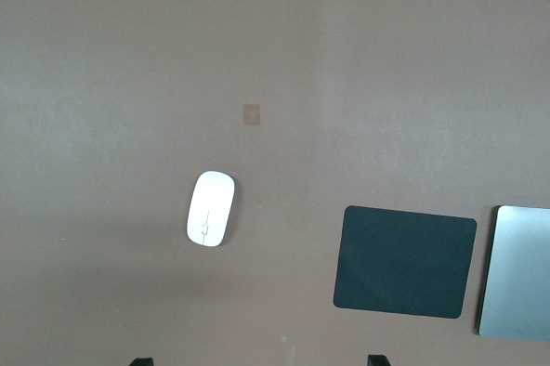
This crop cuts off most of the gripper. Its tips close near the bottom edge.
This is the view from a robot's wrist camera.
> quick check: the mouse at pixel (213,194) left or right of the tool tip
left
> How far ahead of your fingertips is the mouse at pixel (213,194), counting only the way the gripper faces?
14.7 inches
